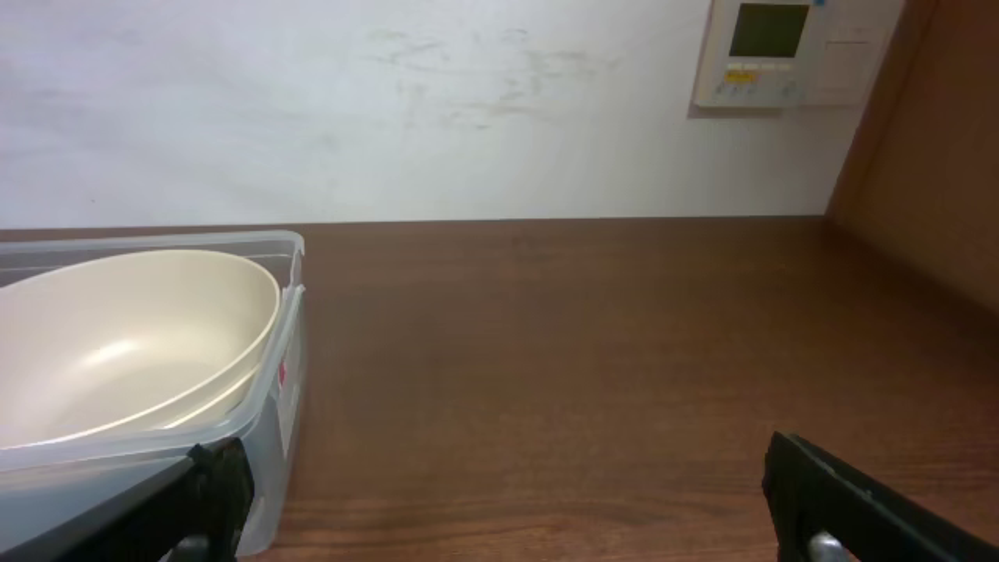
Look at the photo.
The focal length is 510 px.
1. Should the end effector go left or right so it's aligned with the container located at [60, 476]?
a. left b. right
a
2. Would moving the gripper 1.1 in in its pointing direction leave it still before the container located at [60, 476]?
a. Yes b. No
a
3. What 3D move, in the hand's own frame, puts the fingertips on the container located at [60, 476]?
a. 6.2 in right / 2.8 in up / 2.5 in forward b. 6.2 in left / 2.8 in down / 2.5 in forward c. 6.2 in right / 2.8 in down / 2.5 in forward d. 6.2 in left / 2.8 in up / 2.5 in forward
b
